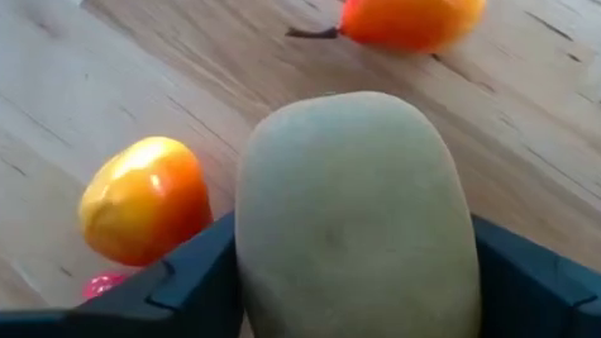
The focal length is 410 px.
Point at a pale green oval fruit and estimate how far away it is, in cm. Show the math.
Position in the image: (359, 271)
Edge pixels: (237, 234), (472, 234)
Size in the image = 472 - 237 = 235 px
Physical size ≈ 4.4 cm
Distance from the camera = focal length · physical size / size in the image = 410 · 4.4 / 235 = 7.7 cm
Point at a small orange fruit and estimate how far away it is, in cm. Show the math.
Position in the image: (146, 212)
Edge pixels: (86, 240), (198, 167)
Size in the image = √((198 - 86)² + (240 - 167)²) = 134 px
Physical size ≈ 3.1 cm
Distance from the camera = focal length · physical size / size in the image = 410 · 3.1 / 134 = 9.5 cm
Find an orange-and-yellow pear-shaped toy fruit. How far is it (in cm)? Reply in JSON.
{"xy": [415, 1], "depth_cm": 9.3}
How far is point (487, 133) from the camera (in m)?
0.115
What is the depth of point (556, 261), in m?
0.072
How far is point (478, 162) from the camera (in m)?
0.114
